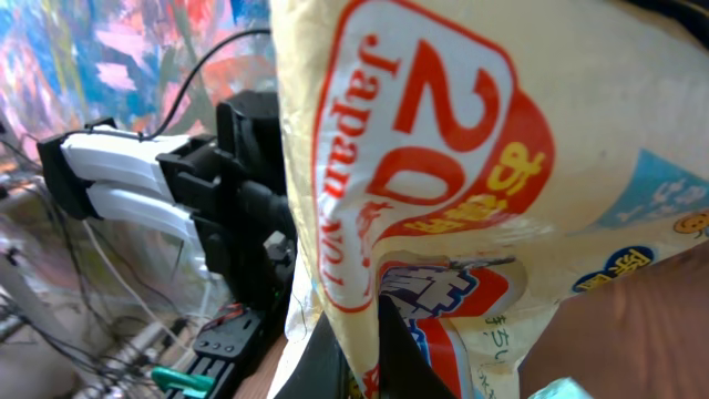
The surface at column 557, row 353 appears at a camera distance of 35 cm.
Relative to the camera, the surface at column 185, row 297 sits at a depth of 169 cm.
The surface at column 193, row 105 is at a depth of 112 cm.
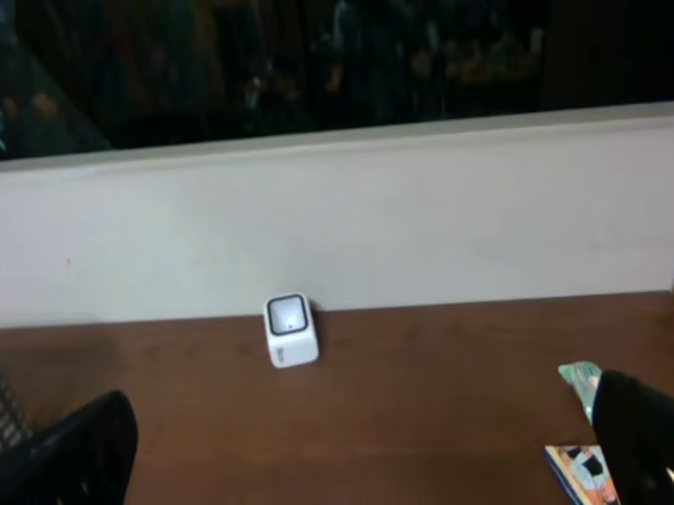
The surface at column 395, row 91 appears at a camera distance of 79 cm.
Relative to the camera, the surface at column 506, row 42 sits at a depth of 74 cm.
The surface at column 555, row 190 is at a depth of 81 cm.
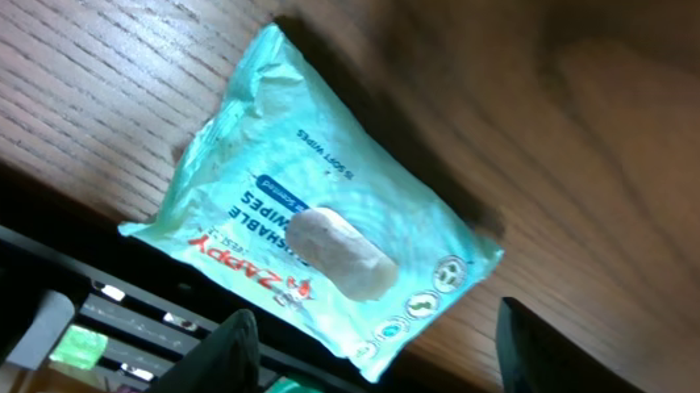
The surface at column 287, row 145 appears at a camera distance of 13 cm.
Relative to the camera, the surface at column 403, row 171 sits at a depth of 15 cm.
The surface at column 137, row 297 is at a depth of 17 cm.
